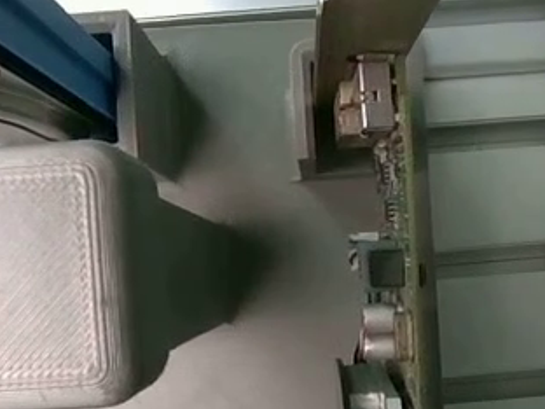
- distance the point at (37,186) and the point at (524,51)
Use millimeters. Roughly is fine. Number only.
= 181
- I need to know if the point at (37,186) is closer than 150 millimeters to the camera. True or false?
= true
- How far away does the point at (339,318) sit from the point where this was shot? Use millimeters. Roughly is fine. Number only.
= 209
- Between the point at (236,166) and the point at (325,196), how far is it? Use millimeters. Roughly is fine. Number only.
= 29
